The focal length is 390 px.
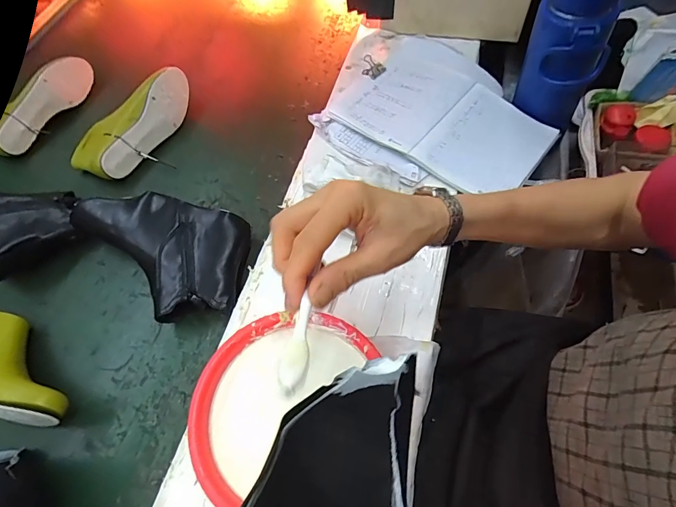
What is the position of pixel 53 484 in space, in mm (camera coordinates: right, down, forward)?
(-336, 272, 455)

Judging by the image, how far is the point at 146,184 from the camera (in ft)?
2.107

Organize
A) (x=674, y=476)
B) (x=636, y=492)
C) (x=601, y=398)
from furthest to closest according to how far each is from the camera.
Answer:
(x=601, y=398) → (x=636, y=492) → (x=674, y=476)

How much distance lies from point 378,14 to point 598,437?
2.450 ft

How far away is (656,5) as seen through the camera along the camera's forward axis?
33.92 inches

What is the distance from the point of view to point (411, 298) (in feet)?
1.575

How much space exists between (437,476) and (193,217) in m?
0.449

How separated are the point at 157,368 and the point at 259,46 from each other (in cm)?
69.8

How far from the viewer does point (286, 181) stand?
2.034 ft

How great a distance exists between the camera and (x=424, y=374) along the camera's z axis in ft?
1.435

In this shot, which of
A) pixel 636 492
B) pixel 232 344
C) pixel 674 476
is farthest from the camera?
pixel 232 344

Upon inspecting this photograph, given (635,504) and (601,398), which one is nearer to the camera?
(635,504)

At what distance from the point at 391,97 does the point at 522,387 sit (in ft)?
1.524

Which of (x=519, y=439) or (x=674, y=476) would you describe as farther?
(x=519, y=439)

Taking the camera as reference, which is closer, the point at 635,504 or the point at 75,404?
the point at 635,504

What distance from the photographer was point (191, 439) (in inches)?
14.03

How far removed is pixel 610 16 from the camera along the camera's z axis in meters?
0.494

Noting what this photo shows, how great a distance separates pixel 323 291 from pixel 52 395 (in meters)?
0.392

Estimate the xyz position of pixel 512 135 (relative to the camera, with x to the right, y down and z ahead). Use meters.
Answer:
(0.278, -0.188, 0.612)

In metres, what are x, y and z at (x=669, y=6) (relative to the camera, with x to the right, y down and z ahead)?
(0.745, -0.554, 0.866)

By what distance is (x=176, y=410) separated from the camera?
0.474 meters

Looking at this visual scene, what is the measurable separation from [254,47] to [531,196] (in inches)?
29.02

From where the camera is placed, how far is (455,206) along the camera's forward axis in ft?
0.999
